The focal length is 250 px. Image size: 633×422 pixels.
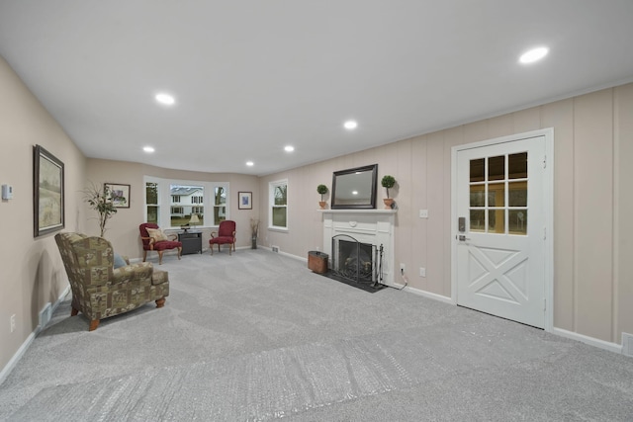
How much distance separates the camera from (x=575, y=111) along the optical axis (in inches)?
93.2

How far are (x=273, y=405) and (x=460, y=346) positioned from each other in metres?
1.72

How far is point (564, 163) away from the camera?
7.95 ft

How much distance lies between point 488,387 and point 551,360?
812mm

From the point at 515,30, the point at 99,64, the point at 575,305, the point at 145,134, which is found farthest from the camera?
the point at 145,134

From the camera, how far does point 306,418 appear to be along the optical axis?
1461 millimetres

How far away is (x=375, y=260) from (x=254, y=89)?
3.11m

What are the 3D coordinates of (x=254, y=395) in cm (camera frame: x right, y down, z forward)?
(-41, 122, 163)

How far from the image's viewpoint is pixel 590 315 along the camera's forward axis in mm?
2275

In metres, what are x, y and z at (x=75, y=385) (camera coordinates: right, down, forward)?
(-1.66, 1.20, 1.71)

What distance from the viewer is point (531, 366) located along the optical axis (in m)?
1.97

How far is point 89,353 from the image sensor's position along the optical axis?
2.10 m

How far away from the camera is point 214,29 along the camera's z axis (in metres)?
1.51

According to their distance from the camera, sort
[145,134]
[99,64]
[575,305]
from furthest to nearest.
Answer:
[145,134]
[575,305]
[99,64]

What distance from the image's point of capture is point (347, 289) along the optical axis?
3.88m

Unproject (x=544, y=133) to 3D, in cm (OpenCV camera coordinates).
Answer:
(232, -79, 253)

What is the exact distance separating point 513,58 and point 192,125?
338cm

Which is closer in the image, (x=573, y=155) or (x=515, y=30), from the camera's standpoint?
(x=515, y=30)

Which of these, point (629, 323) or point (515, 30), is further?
point (629, 323)

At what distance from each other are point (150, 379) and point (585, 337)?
3.70 metres

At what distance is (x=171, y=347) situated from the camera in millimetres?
2199

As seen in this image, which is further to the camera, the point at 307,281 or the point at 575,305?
the point at 307,281

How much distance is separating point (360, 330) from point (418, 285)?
151 centimetres
